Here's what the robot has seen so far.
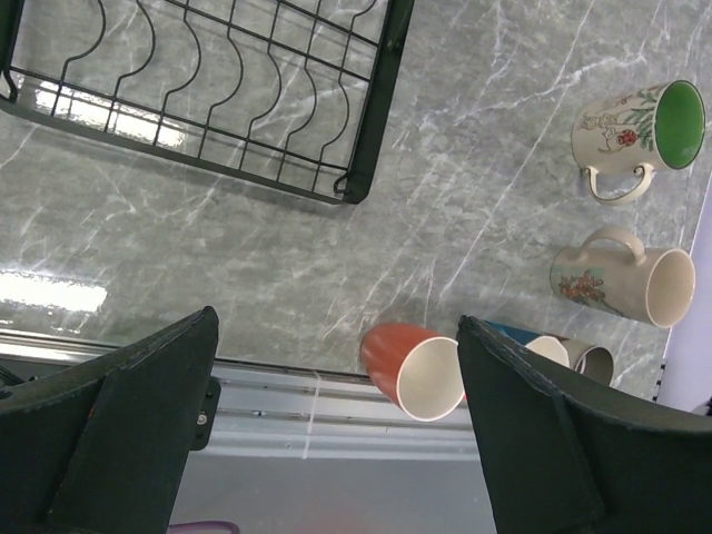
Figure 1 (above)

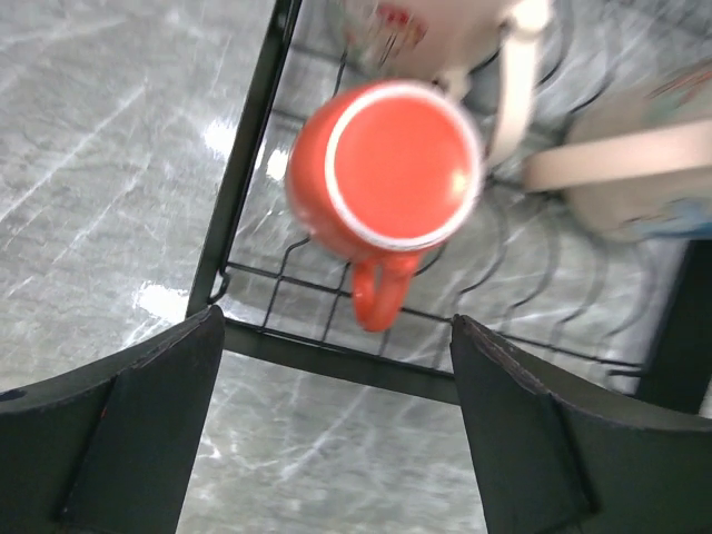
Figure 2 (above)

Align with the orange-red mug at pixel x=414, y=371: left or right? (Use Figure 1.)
The orange-red mug at pixel x=414, y=371? right.
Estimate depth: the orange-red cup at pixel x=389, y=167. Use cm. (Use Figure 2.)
It's about 15.0 cm away.
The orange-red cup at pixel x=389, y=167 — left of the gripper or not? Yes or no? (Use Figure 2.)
no
